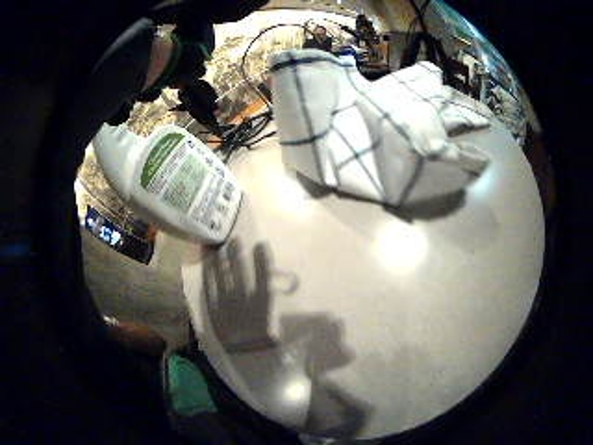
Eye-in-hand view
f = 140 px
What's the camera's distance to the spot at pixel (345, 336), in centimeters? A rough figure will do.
7

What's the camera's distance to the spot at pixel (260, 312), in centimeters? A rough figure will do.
11

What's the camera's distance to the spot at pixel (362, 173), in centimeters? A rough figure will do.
10

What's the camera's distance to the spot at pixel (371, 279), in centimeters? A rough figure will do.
9

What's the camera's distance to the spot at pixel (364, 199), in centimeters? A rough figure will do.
12

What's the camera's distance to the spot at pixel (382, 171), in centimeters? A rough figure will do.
9

